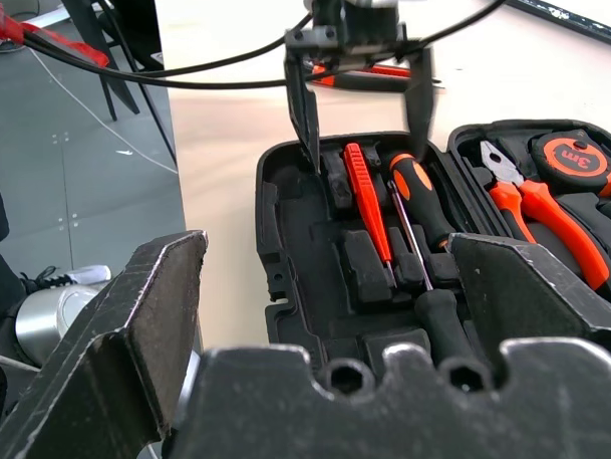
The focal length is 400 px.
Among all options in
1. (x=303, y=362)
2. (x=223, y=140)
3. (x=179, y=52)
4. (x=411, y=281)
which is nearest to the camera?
(x=303, y=362)

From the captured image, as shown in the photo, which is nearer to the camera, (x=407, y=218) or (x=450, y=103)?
(x=407, y=218)

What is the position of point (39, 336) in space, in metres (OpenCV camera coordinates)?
(-0.226, 0.091, 0.334)

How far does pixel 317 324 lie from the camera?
23.3 centimetres

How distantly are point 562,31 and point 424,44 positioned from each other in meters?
0.369

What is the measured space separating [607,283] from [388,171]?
15.6cm

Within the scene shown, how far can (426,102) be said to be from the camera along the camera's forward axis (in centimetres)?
27.4

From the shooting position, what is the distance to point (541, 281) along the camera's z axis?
0.219ft

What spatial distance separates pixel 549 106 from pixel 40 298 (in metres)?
0.518

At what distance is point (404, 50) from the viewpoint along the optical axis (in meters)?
0.262

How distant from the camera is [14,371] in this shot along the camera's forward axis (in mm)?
280

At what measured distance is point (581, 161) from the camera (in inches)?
11.79

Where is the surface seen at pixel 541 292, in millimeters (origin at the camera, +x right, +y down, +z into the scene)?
(40, 11, 67)

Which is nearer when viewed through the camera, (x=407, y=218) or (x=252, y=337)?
(x=252, y=337)

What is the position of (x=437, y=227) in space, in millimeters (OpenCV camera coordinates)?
(87, -1, 261)

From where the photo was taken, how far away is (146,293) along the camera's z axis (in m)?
0.064

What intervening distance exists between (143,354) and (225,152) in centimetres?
29.9

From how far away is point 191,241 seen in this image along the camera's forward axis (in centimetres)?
9.0

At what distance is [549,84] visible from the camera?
1.393ft

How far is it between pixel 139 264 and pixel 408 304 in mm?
192

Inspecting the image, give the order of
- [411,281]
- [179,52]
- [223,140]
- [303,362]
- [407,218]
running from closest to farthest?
[303,362], [411,281], [407,218], [223,140], [179,52]

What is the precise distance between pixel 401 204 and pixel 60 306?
30.7 cm

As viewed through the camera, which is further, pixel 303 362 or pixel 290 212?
pixel 290 212
